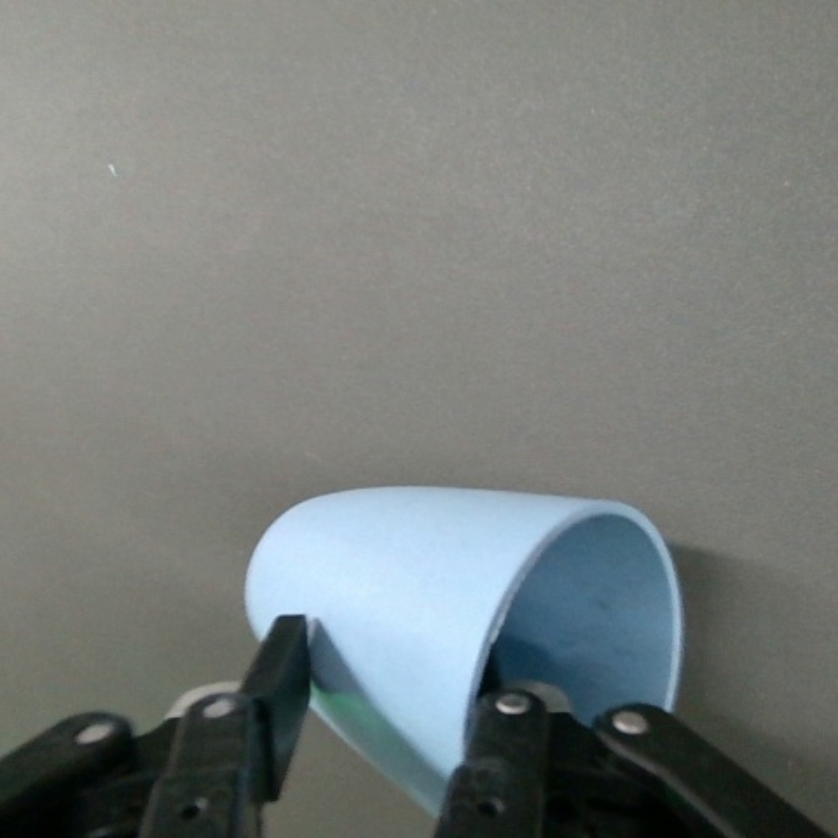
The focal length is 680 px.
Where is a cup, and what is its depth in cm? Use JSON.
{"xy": [423, 585], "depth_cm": 13.3}
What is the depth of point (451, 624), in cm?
12.3
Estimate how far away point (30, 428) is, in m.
0.36
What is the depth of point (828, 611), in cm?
16.6
